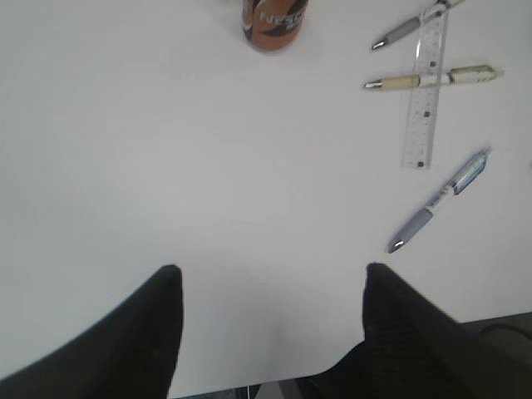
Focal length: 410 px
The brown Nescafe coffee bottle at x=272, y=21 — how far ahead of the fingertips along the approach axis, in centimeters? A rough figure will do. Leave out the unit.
27
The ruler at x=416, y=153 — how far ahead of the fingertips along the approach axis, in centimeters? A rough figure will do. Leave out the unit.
29
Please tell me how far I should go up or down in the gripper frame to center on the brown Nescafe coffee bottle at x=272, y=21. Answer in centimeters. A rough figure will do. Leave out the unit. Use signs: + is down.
-8
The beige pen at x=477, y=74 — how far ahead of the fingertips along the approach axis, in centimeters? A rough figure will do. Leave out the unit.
33
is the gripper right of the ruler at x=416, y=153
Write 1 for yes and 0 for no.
0
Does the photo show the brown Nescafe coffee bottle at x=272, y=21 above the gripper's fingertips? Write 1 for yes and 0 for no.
1
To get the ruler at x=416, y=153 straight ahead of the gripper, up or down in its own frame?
down
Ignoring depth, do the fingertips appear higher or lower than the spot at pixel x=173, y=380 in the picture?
higher
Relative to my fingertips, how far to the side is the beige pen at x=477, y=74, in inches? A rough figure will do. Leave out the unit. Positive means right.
8
